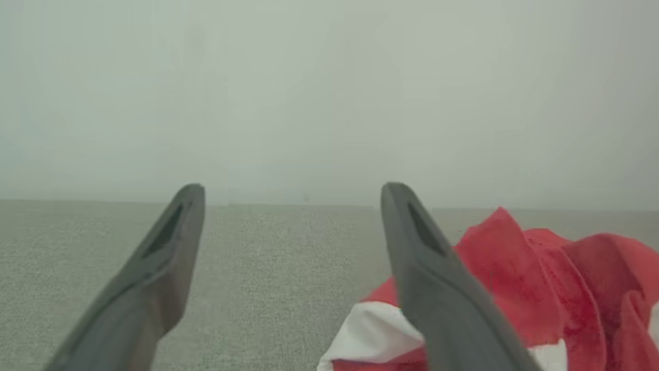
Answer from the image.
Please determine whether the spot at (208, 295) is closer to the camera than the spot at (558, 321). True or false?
false
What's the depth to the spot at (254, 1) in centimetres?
50.8 centimeters
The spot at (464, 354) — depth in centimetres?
6.7 centimeters
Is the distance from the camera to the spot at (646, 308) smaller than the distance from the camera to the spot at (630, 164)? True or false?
true
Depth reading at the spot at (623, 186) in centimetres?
73.5 centimeters
